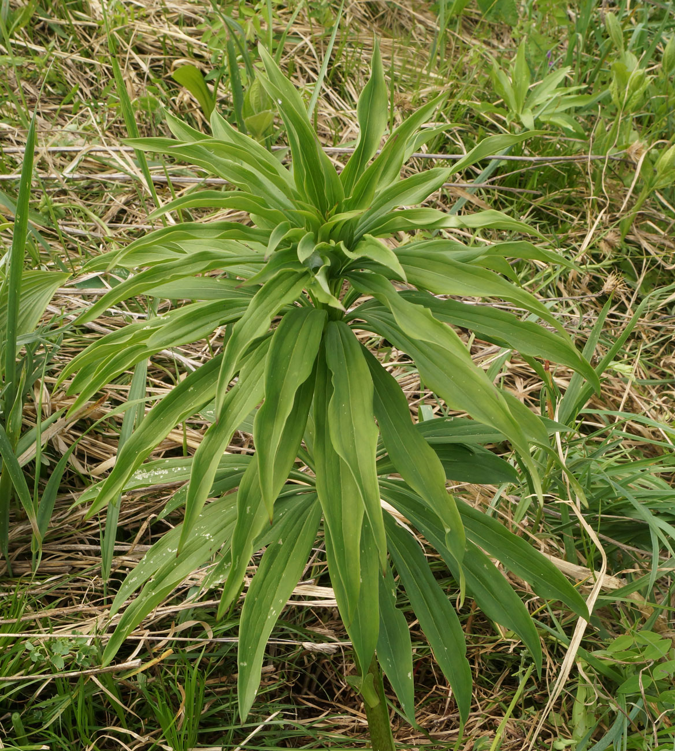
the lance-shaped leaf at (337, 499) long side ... 17.0 centimeters.
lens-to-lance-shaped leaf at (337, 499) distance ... 65.0 centimeters.
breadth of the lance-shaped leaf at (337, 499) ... 2.4 centimeters.
